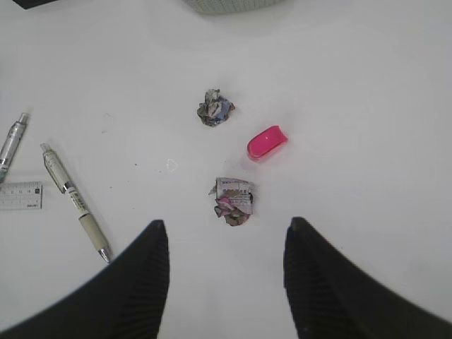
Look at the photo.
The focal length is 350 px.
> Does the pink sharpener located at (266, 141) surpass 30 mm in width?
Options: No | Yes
No
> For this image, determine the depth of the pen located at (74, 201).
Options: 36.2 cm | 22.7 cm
36.2 cm
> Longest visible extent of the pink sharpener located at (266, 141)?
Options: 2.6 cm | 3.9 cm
3.9 cm
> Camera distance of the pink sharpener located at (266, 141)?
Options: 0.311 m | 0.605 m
0.311 m
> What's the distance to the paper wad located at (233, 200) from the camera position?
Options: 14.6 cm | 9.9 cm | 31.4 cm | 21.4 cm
31.4 cm
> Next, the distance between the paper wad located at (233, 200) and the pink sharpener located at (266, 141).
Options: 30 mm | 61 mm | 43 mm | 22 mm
61 mm
